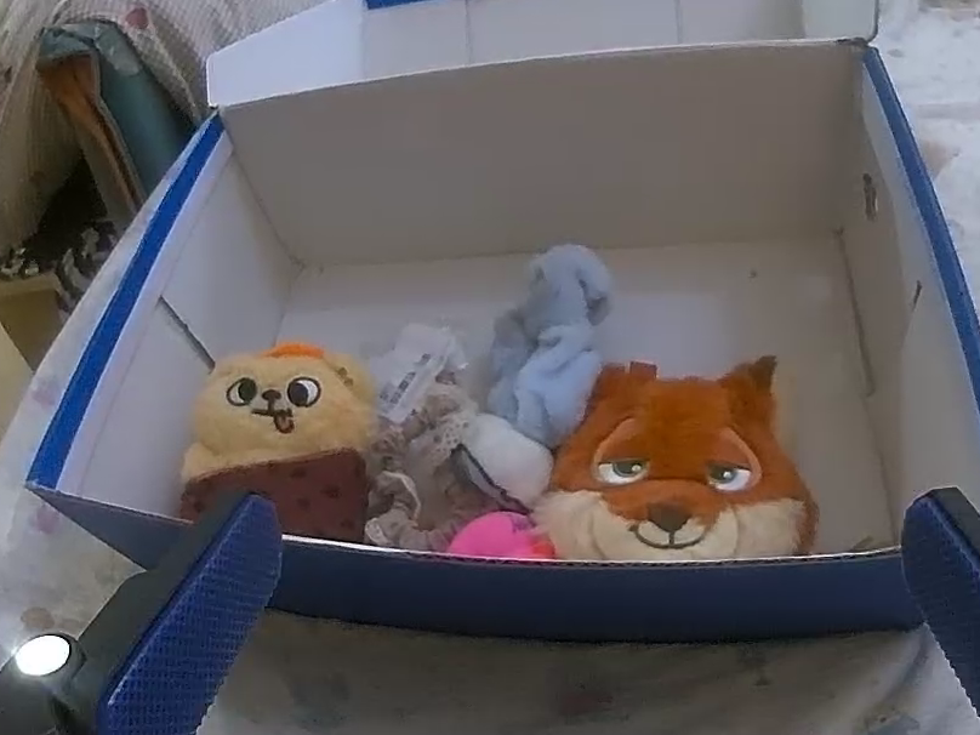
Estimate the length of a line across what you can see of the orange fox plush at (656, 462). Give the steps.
Real size ≈ 9.5 cm
Opposite edges: (554, 466), (792, 457)
Size in the image = √((792 - 554)² + (466 - 457)²) = 238 px
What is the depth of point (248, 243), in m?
0.389
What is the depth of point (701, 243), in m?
0.411
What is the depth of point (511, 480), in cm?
28.5
